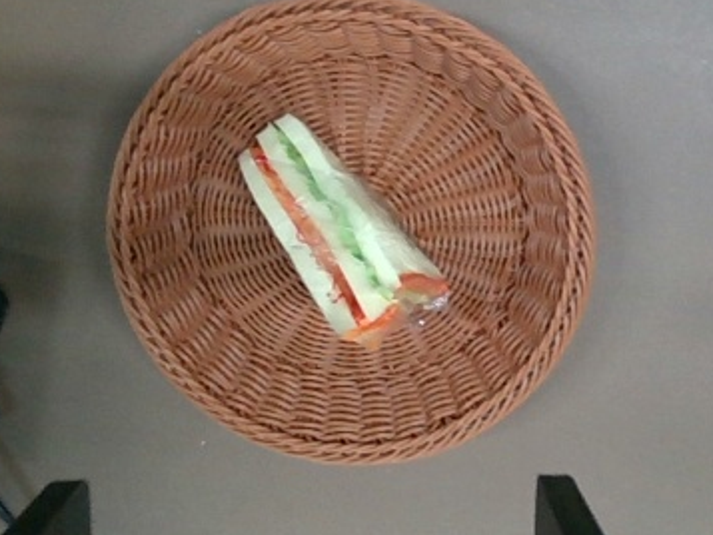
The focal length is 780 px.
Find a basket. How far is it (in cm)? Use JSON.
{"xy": [178, 290], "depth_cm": 50.3}
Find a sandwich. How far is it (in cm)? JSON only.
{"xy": [342, 224], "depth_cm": 42.4}
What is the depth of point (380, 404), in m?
0.515
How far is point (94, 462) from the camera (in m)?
0.557
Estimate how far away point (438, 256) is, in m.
0.511
